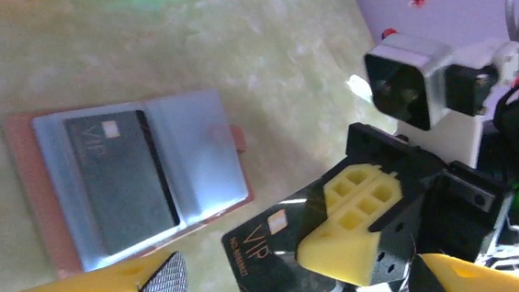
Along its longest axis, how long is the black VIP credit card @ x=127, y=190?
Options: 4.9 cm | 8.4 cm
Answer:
8.4 cm
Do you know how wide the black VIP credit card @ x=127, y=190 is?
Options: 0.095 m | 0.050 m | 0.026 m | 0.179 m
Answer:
0.050 m
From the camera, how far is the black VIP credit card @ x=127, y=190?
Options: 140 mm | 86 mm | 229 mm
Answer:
229 mm
